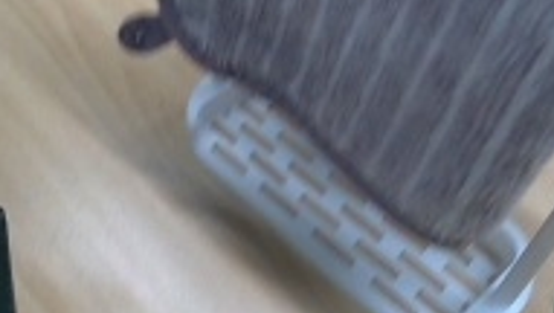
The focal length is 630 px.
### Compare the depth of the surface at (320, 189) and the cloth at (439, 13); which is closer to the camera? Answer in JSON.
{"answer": "cloth at (439, 13)"}

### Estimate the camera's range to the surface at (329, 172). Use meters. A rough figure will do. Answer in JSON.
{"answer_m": 0.29}

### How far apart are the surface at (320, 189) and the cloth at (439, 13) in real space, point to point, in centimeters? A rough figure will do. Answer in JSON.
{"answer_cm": 13}

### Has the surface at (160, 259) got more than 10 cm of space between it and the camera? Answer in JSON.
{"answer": true}

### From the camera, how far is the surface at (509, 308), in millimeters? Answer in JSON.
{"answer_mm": 234}

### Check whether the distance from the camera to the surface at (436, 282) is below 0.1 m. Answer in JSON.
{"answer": false}

